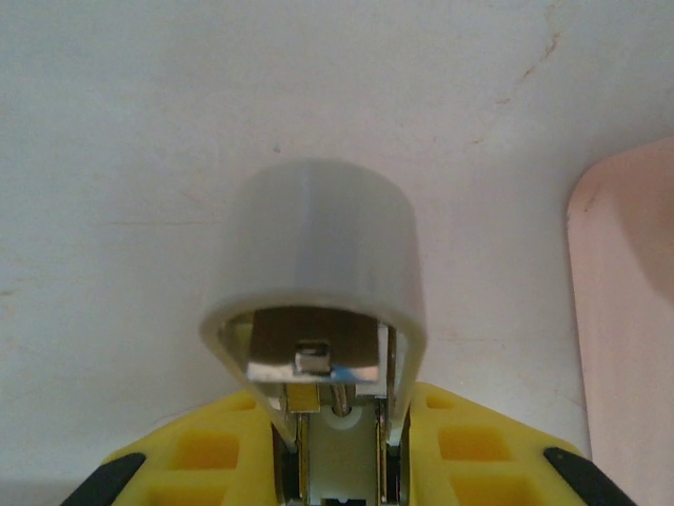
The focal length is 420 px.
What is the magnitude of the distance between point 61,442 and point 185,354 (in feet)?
0.118

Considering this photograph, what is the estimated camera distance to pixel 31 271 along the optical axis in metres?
0.093

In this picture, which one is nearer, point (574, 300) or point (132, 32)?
point (132, 32)

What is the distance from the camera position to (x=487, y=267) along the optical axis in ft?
0.357

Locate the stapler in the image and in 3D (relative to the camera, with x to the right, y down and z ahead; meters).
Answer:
[316, 253], at (-0.002, 0.000, 0.047)

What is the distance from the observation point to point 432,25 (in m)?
0.099

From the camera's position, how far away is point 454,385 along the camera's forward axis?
0.112m

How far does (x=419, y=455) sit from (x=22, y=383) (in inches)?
3.62

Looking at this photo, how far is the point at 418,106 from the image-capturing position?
0.101 meters

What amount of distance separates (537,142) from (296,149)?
0.062 metres

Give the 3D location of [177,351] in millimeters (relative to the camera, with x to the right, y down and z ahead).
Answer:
(-39, 24, 100)

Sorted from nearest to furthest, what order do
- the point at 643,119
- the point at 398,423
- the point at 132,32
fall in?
1. the point at 398,423
2. the point at 132,32
3. the point at 643,119

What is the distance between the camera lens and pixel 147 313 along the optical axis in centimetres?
9.8

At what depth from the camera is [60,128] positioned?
90 mm

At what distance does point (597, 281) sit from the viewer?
4.43 inches

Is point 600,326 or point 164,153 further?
point 600,326

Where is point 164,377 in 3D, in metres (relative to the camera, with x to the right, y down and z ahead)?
(-0.042, 0.030, 0.100)

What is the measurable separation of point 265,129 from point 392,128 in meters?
0.030
